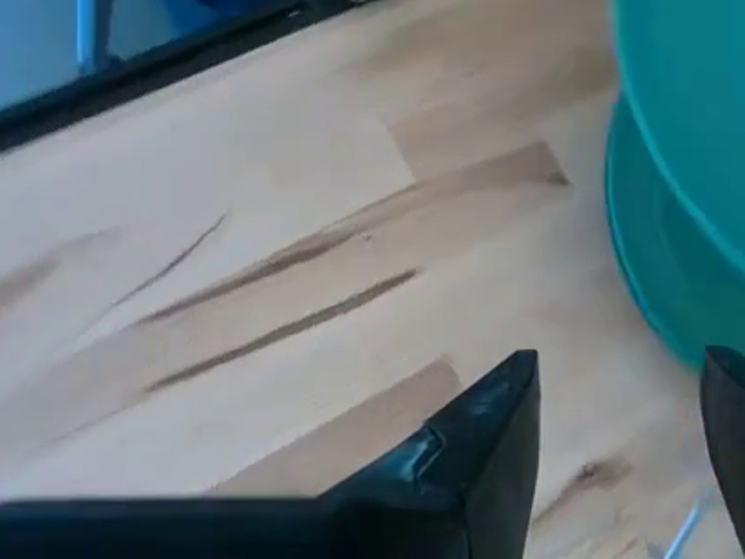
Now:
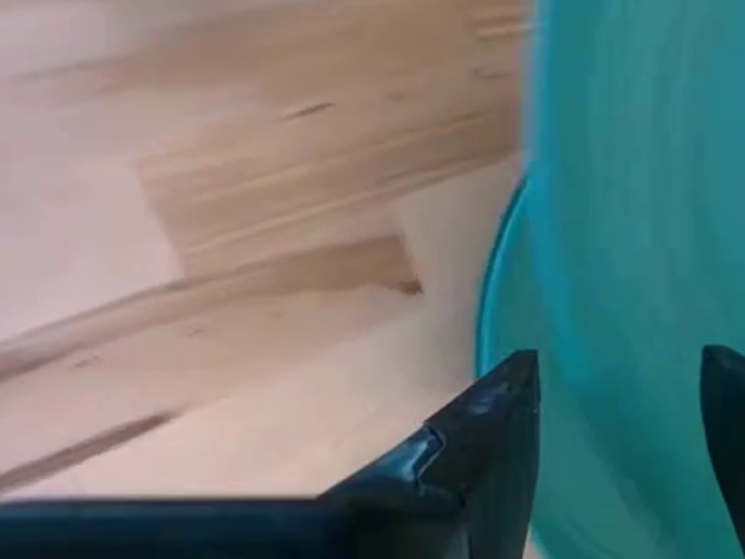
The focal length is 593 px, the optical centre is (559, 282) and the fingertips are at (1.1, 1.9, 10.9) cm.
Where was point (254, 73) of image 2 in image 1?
[444, 50]
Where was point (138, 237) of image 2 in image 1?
[388, 160]
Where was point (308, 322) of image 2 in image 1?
[495, 207]
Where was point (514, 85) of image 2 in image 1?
[608, 35]
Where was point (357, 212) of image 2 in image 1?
[514, 132]
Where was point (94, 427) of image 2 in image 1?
[378, 278]
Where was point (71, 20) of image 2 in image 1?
[341, 40]
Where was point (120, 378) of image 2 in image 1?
[388, 248]
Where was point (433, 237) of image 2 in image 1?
[568, 144]
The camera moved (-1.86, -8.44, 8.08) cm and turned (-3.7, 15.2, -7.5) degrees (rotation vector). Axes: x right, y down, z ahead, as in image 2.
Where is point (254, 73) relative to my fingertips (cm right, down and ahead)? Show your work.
In image 1: (444, 50)
Lens distortion: small
With the camera's turn undone = (444, 50) rotated by (3.7, -15.2, 7.5) degrees = (301, -44)
Shift in y = -44 − 73 = -117 px
Pixels from centre = -44 − 282 = -326 px
Depth = (focal length × move down − pixels from centre × move ahead) / shift = (593 × (-8.44) − (-326) × 8.08) / (-117) = (-5004.92 − (-2634.08)) / (-117) = -2370.84 / (-117) = 20.3 cm
Right of the camera ≈ -10.6 cm
Down from the camera ≈ -7.2 cm
Offset = (right, down, depth) − fingertips = (-10.6, -7.2, 20.3) − (1.1, 1.9, 10.9) = (-11.7, -9.1, 9.4) cm
Between the fingers? no
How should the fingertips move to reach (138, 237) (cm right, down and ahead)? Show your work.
In image 1: (388, 160)
Lens distortion: small
With the camera's turn undone = (388, 160) rotated by (3.7, -15.2, 7.5) degrees = (218, 66)
Shift in y = 66 − 237 = -171 px
Pixels from centre = 66 − 282 = -216 px
Depth = (focal length × move down − pixels from centre × move ahead) / shift = (593 × (-8.44) − (-216) × 8.08) / (-171) = (-5004.92 − (-1745.28)) / (-171) = -3259.64 / (-171) = 19.1 cm
Right of the camera = (x − centre x) × depth / focal length = (138 − 559) × 19.1 / 593 = -13.6 cm
Down from the camera = (y − centre y) × depth / focal length = (237 − 282) × 19.1 / 593 = -1.4 cm
Offset = (right, down, depth) − fingertips = (-13.6, -1.4, 19.1) − (1.1, 1.9, 10.9) = (-14.7, -3.3, 8.2) cm
Between the fingers? no
